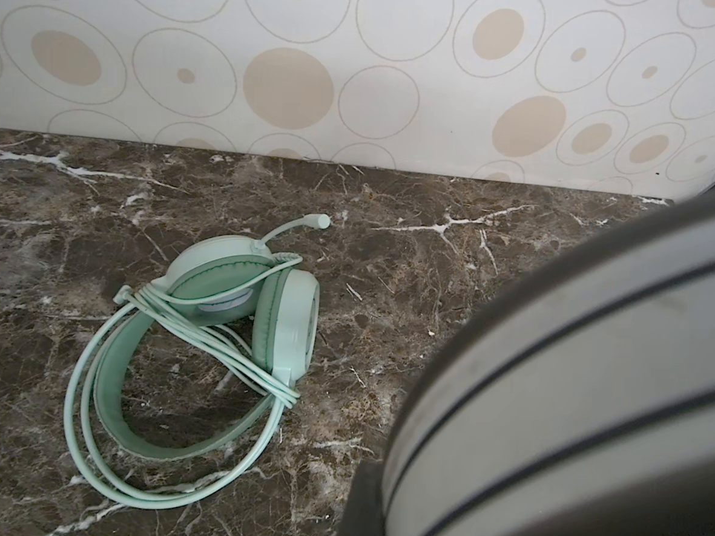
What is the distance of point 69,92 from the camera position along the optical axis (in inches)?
18.73

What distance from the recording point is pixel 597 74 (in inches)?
19.19

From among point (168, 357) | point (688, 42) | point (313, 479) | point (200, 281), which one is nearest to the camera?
point (200, 281)

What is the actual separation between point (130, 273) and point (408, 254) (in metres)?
0.317

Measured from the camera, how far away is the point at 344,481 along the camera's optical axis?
39.5 centimetres

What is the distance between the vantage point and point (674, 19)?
42.8 cm

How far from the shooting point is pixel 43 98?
1.573 feet

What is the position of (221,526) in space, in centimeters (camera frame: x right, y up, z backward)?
(-11.4, -20.5, -36.4)

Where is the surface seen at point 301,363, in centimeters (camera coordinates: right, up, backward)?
(-4.8, -7.9, -37.2)

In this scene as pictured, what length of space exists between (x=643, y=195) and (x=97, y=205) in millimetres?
843

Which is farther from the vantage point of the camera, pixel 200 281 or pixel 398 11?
pixel 398 11

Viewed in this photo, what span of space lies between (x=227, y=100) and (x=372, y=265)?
25.3cm

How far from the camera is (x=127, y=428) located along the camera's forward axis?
1.176ft

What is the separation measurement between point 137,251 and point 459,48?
417 millimetres

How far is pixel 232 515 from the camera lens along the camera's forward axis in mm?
368

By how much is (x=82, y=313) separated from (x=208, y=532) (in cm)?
22.8

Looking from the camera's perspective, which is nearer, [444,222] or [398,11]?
[398,11]

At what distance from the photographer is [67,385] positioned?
392 mm

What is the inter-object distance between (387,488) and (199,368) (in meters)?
0.381

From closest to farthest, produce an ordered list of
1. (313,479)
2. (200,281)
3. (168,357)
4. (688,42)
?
(200,281), (313,479), (168,357), (688,42)

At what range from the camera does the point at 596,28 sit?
17.16 inches

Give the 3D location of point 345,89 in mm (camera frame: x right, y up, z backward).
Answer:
(-13, 204, -492)
